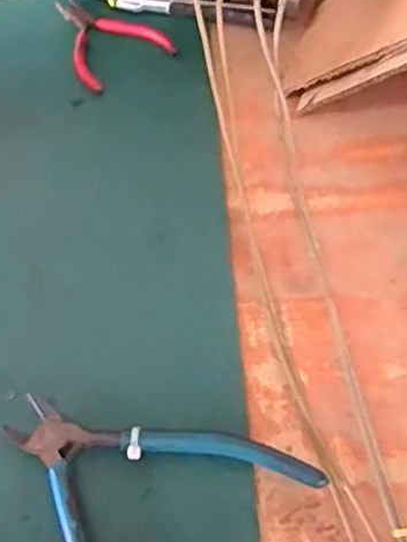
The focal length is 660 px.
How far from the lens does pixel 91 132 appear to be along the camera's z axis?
487 millimetres

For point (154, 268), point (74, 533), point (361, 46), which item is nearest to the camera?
point (74, 533)

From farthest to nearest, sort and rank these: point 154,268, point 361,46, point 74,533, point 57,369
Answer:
point 361,46
point 154,268
point 57,369
point 74,533

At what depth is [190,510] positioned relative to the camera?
1.027ft

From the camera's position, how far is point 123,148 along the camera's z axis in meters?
0.478

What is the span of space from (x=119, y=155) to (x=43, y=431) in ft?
0.718

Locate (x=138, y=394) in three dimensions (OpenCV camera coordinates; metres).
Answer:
(-0.036, 0.068, 0.358)

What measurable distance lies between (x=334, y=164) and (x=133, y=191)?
0.138 meters

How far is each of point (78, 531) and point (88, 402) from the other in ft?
0.248

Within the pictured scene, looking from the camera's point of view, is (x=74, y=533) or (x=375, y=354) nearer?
(x=74, y=533)

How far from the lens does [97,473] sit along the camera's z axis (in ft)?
1.051

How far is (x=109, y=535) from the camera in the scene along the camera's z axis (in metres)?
0.306

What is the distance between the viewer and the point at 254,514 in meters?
0.310

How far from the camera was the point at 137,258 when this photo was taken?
0.415 meters

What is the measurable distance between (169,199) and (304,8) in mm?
224

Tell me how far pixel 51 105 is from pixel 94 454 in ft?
0.939

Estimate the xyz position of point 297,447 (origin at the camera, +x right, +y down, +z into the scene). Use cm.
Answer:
(4.8, 9.1, 33.6)

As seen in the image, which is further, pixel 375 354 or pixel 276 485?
pixel 375 354

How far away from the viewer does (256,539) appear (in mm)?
303

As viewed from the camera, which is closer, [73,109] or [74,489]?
[74,489]

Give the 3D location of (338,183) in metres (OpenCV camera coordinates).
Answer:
(0.089, -0.058, 0.451)

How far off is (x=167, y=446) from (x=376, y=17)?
0.335 metres

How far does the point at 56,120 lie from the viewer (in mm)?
494
